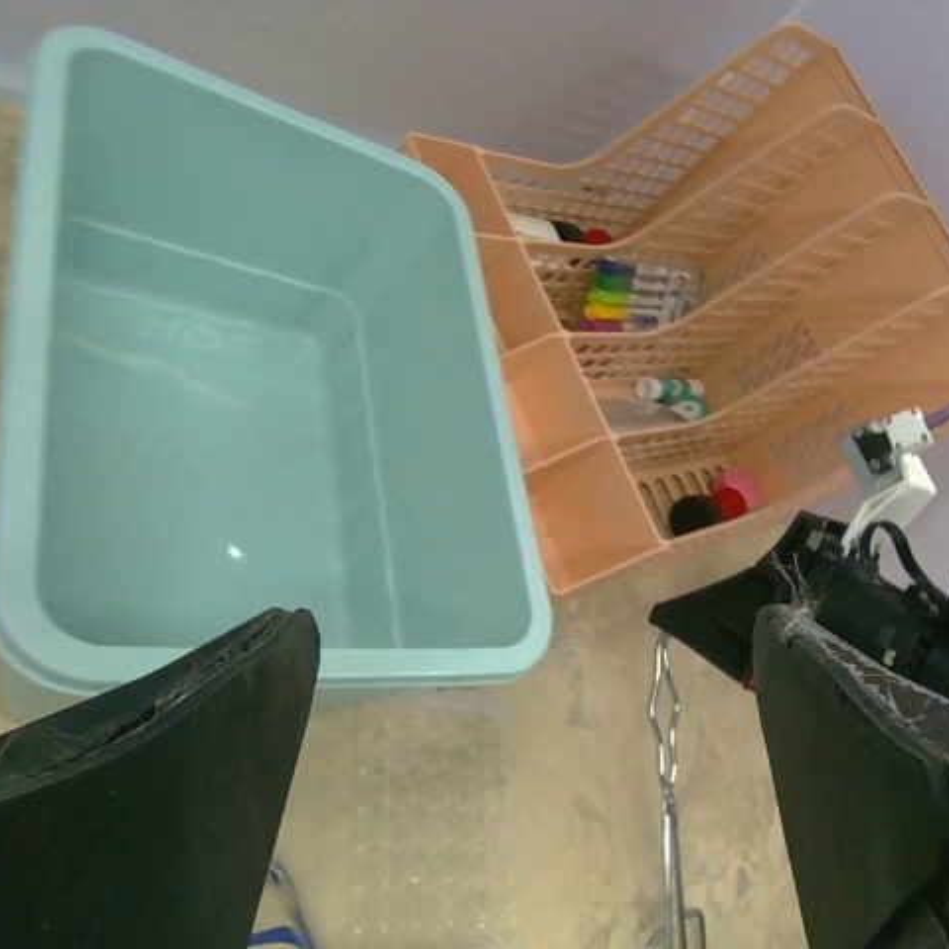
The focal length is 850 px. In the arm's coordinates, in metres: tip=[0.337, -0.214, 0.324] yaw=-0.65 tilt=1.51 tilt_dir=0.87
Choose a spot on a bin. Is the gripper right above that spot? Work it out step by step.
Bin: at (22, 394)
Going straight down, the gripper lands at: (80, 913)
Error right in the picture ≈ -0.094 m
Error up in the picture ≈ 0.120 m
Picture right, in the arm's axes = (cos(yaw), sin(yaw)) = (cos(-0.65), sin(-0.65)) = (0.796, -0.605)
Picture up, in the arm's axes = (-sin(yaw), cos(yaw)) = (0.605, 0.796)
Move = error right × picture right + error up × picture up = -0.094 × (0.796, -0.605) + 0.120 × (0.605, 0.796) = (-0.002, 0.152) m
Target = tip + move = (0.337, -0.214) + (-0.002, 0.152) = (0.335, -0.062) m
Distance to move = √((-0.002)² + 0.152²) = 0.152 m
Lined up (within 0.02 m)? 0.152 ≥ 0.02, so no
